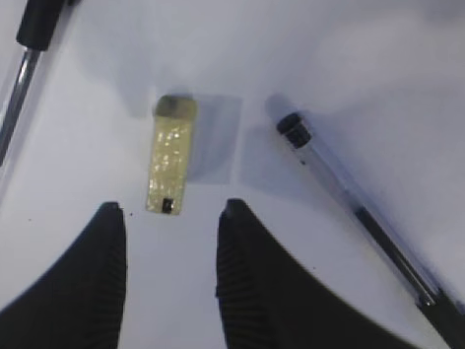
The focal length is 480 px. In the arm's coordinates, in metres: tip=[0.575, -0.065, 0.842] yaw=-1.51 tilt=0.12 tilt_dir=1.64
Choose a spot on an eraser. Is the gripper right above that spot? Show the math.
Eraser: at (172, 155)
Going straight down, the gripper lands at: (177, 163)
Gap right in the image ≈ -0.001 m
Gap up in the image ≈ 0.003 m
Image right, in the arm's axes = (cos(yaw), sin(yaw)) = (cos(-1.51), sin(-1.51)) = (0.061, -0.998)
Image up, in the arm's axes = (-sin(yaw), cos(yaw)) = (0.998, 0.061)
Move = gap right × image right + gap up × image up = -0.001 × (0.061, -0.998) + 0.003 × (0.998, 0.061) = (0.003, 0.001) m
Goal = tip + move = (0.575, -0.065) + (0.003, 0.001) = (0.578, -0.064) m
Distance to move = √(0.003² + 0.001²) = 0.003 m
Lined up (within 0.02 m)? 0.003 < 0.02, so yes
